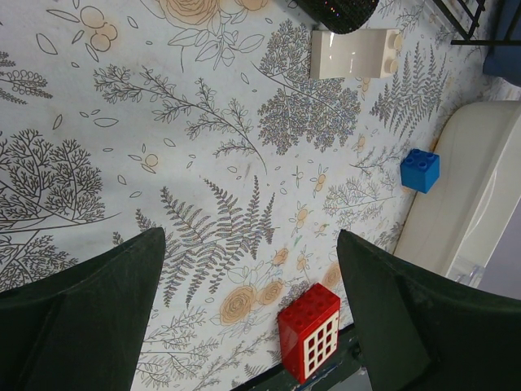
If the arm must approach the red block seen at x=308, y=323 from the side without crossing over the blue block seen at x=420, y=166 in the image, should it come from the left or right?
A) right
B) left
B
For a viewer looking at a mirror reflection of this photo, which item sits on the right-hand side, the red block seen at x=308, y=323 or the blue block seen at x=420, y=166?
A) the blue block
B) the red block
B
Turning the picture 90 degrees clockwise into portrait, which half would hold the white tub seen at x=457, y=223, the bottom or top?
A) bottom
B) top
A
Scrolling through this picture from its upper end, which of the blue block seen at x=420, y=166 or the red block seen at x=308, y=323 do you come across first?
A) the blue block
B) the red block
A
